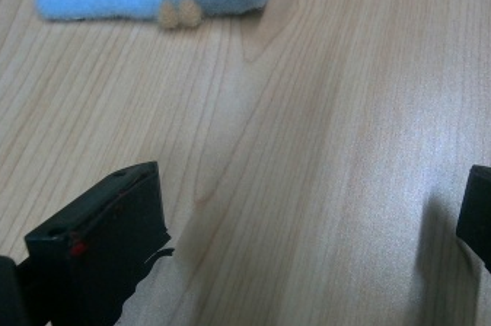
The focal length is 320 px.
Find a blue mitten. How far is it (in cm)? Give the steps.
Location: (179, 9)
Edge pixels: (38, 9), (252, 9)
Size in the image = 252 - 38 = 214 px
Actual size ≈ 9.5 cm
Depth = focal length × actual size / size in the image = 320 × 9.5 / 214 = 14.2 cm
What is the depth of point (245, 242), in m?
0.104
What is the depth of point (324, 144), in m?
0.114
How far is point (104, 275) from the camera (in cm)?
6.6
